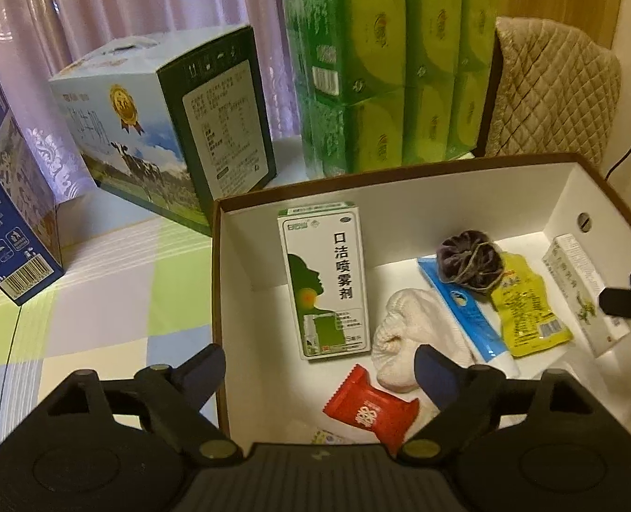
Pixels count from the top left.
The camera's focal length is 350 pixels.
The camera depth at the green-and-white medicine box at (324, 285) is 24.8 cm.
Between the point at (206, 343) and the point at (238, 498), the more distant from the lens is the point at (206, 343).
Looking at the point at (406, 406) and the point at (295, 13), the camera sits closer to the point at (406, 406).
Checking the point at (251, 65) against the point at (582, 281), the one with less depth is the point at (582, 281).
The estimated depth of the point at (145, 260) from the camera is 36.9 cm.
Taking depth into account, the point at (406, 406) and the green-and-white medicine box at (324, 285) are 10.6 cm apart.
As the crow flies, the point at (251, 65) to the point at (582, 281) is 39.3 cm.
